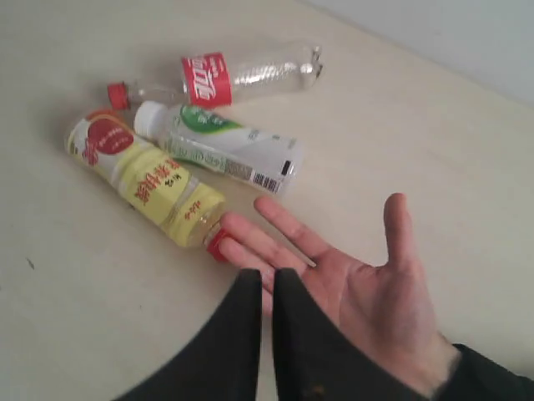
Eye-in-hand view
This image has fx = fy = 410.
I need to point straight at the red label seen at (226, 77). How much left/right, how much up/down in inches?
1.6 to the left, then 1.1 up
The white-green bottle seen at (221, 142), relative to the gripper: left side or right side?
left
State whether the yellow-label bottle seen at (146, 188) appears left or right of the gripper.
left
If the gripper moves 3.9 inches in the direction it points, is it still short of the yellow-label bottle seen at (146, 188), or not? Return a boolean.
true
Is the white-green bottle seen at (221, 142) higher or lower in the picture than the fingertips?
higher
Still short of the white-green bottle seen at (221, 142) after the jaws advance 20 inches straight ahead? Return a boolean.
false
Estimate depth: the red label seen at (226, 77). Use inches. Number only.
17.3
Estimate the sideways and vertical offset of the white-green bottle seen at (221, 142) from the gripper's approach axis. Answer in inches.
1.6 to the left, then 1.0 down
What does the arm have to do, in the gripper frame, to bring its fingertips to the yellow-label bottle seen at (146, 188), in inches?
4.2 to the left, then 2.3 down, then 9.7 forward
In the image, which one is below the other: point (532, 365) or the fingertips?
point (532, 365)
